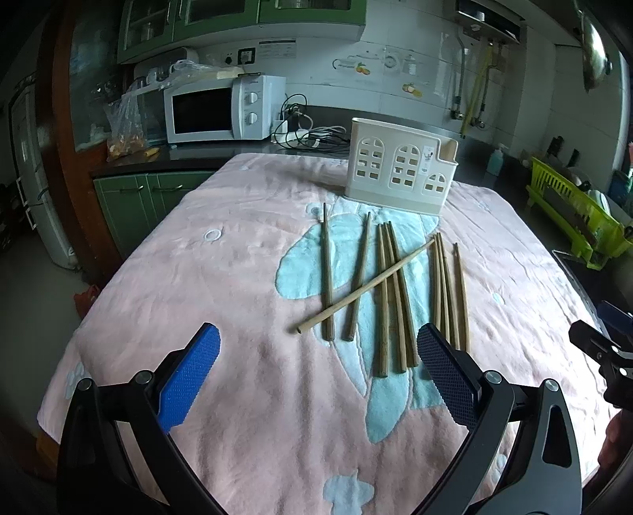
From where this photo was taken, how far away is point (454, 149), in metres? The camera sees point (454, 149) at a depth of 0.367 m.
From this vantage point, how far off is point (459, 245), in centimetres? In camera coordinates, point (459, 245) has a depth of 34.5 cm.
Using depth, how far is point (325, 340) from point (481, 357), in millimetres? The vector from point (325, 340) to point (481, 357) has a length of 165 mm.
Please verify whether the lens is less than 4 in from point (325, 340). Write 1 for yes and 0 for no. 0
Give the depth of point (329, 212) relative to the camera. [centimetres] Along the camera's viewing axis, point (329, 212) is 38.8 cm out.
